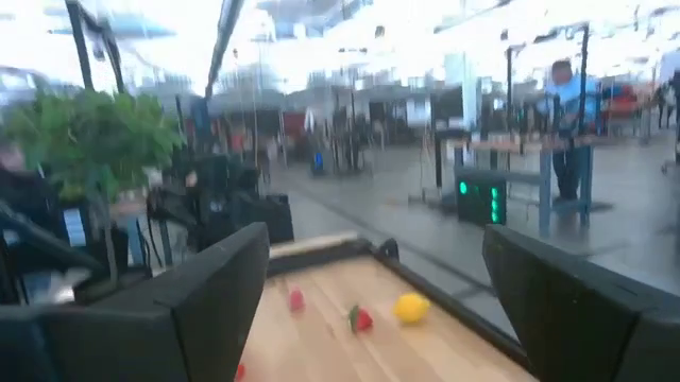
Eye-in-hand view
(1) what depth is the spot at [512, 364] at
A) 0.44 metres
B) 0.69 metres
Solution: A
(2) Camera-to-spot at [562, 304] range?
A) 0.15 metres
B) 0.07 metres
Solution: B
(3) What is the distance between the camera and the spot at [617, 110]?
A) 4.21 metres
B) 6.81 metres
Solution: A
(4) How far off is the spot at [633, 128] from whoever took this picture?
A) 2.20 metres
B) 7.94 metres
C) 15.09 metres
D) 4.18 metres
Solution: D
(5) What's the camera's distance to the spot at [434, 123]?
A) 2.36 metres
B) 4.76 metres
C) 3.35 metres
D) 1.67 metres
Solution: B
